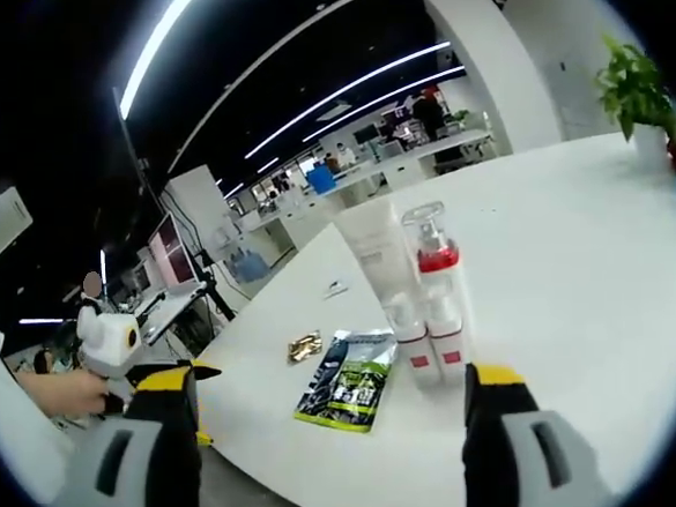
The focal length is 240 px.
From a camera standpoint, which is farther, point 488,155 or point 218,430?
point 488,155

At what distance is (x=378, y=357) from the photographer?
0.283m

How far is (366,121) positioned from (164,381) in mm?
5682

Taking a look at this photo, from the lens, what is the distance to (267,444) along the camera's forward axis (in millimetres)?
220

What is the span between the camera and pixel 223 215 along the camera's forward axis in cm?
397.0

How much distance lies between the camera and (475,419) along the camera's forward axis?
0.207 ft

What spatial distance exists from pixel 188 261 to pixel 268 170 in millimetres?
5296

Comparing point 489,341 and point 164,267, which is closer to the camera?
point 489,341

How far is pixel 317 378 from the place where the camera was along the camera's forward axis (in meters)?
0.297

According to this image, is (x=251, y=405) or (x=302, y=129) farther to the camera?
(x=302, y=129)

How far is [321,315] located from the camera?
0.451 metres

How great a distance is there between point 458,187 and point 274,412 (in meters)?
0.819

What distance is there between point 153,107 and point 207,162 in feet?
8.000

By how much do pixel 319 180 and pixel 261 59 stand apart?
5.779ft

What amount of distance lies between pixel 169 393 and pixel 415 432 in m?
0.206

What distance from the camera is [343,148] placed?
5.160m

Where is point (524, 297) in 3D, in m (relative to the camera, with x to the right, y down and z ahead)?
(0.236, 0.053, 0.237)

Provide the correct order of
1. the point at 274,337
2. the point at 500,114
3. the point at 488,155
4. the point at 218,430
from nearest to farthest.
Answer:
the point at 218,430, the point at 274,337, the point at 500,114, the point at 488,155

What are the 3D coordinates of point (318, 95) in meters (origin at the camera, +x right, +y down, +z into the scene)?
(-0.344, -2.997, 3.870)

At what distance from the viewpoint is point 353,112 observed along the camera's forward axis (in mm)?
4833

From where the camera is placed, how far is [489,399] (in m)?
0.067

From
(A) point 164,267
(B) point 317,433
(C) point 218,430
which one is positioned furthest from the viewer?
(A) point 164,267

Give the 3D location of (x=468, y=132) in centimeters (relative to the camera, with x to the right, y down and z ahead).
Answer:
(179.0, -166.8, 266.9)
